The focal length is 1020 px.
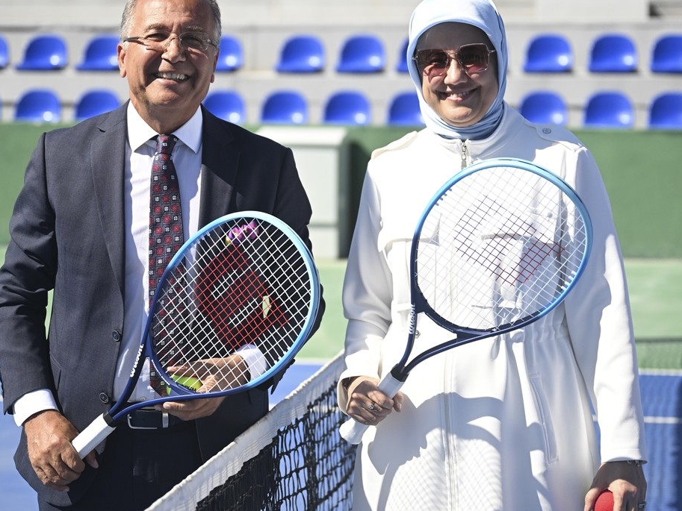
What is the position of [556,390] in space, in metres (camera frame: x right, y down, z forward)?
(0.52, 0.33, 2.47)

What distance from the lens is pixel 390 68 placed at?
45.5ft

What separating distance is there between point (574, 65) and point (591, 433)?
11.6m

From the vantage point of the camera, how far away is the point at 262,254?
275 centimetres

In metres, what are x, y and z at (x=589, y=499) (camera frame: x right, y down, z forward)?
(0.58, 0.58, 2.42)

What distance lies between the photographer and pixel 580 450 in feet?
8.15

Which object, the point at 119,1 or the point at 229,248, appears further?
the point at 119,1

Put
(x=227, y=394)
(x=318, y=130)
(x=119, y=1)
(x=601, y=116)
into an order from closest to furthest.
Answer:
(x=227, y=394), (x=318, y=130), (x=601, y=116), (x=119, y=1)

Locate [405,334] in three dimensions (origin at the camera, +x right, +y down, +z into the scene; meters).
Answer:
(0.16, 0.20, 2.58)

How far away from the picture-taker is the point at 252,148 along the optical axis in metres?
2.71

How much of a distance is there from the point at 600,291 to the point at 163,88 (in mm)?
1189

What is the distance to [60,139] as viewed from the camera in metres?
2.67

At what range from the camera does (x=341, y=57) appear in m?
13.9

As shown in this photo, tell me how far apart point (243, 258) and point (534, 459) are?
896mm

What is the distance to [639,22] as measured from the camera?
44.5 ft

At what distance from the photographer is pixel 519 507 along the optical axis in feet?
8.07

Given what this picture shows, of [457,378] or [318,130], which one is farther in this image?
[318,130]

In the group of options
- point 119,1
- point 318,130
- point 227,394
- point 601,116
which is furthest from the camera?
point 119,1

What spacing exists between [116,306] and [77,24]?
13.1 m

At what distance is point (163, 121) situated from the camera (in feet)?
8.66

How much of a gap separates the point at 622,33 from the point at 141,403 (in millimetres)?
12333

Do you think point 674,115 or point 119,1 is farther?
point 119,1

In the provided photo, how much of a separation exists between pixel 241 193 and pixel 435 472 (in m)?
0.86
